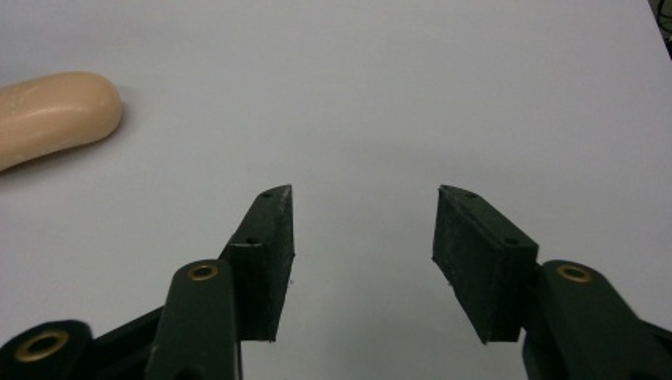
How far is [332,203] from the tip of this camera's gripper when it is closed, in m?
0.050

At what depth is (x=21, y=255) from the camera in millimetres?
152

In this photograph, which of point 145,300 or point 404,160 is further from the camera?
point 404,160

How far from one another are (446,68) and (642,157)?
113 mm

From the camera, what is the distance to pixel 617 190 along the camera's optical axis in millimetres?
159

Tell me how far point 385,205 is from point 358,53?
0.124 meters

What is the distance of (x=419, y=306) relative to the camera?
0.131 m

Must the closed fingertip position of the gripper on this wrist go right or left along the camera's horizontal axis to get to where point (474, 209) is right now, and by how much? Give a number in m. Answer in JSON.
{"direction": "right", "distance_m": 0.025}

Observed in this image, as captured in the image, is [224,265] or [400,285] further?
[400,285]

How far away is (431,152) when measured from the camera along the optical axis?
0.177 metres

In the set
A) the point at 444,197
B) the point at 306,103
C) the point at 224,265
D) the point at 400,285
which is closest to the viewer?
the point at 224,265

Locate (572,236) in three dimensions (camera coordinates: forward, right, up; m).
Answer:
(0.146, 0.101, -0.020)

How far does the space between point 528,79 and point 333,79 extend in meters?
0.119

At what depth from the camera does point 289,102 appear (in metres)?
0.206

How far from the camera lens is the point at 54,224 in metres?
0.162

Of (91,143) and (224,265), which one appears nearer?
(224,265)

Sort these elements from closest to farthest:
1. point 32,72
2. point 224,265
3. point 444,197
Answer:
point 224,265 < point 444,197 < point 32,72

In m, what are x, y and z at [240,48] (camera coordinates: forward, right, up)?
(0.243, -0.067, 0.100)

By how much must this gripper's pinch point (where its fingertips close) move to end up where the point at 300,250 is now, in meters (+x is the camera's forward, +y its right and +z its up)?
(0.035, -0.024, -0.020)

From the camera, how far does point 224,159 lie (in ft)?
0.594

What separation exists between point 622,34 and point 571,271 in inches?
10.10

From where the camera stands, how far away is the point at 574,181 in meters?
0.162

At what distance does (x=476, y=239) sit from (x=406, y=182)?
91 mm

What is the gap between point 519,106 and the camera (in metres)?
0.195

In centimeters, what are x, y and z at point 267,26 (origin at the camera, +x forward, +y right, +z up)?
(26.0, -5.2, 12.4)

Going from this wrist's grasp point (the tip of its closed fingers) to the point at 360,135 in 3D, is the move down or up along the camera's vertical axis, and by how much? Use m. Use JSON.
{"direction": "up", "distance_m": 0.036}

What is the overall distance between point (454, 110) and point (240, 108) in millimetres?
124
